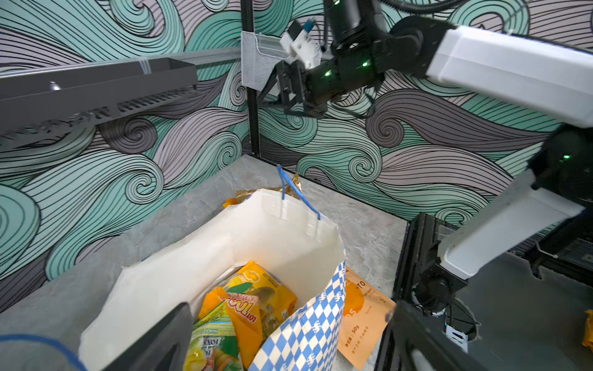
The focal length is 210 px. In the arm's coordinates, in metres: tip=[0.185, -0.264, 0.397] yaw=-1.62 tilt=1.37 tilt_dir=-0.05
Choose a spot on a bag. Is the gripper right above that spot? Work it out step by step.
Bag: at (268, 229)
Spot straight below the gripper: below the image
Offset right in the image ≈ -0.033 m
Offset up in the image ≈ 0.231 m
Image right, in the arm's axes = (cos(yaw), sin(yaw)) = (cos(-1.62), sin(-1.62)) = (-0.049, -0.999)
Image up, in the arm's axes = (-sin(yaw), cos(yaw)) = (0.999, -0.049)
Move = offset right × image right + offset up × image up = -0.033 × (-0.049, -0.999) + 0.231 × (0.999, -0.049) = (0.232, 0.022) m
Target = tip + move = (0.185, -0.264) + (0.232, 0.022) = (0.417, -0.242) m
Length of the move = √(0.232² + 0.022²) = 0.233 m
Lined up (within 0.02 m)? 0.233 ≥ 0.02, so no
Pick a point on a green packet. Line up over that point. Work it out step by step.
Green packet: at (213, 352)
Spot straight below the gripper: below the image
Offset right in the image ≈ -0.111 m
Offset up in the image ≈ 0.070 m
Image right, in the arm's axes = (cos(yaw), sin(yaw)) = (cos(-1.62), sin(-1.62)) = (-0.049, -0.999)
Image up, in the arm's axes = (-sin(yaw), cos(yaw)) = (0.999, -0.049)
Move = offset right × image right + offset up × image up = -0.111 × (-0.049, -0.999) + 0.070 × (0.999, -0.049) = (0.075, 0.107) m
Target = tip + move = (0.185, -0.264) + (0.075, 0.107) = (0.260, -0.157) m
Length of the move = √(0.075² + 0.107²) = 0.131 m
Lined up before the move (within 0.02 m)? 0.131 ≥ 0.02, so no
